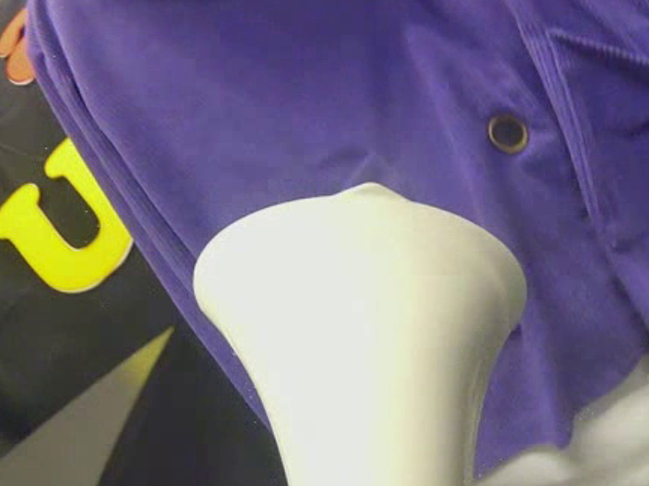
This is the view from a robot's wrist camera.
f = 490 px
lens-to-purple shirt at (380, 75) distance (millimetres): 228
distance from the purple shirt at (380, 75) to the surface at (204, 72) (millimetres): 87
distant one of the surface at (82, 249), the surface at (199, 124): surface at (82, 249)
sensor-to-surface at (277, 140) distance (millimetres): 240
distance from the surface at (32, 336) to the surface at (277, 140) (millimetres): 917
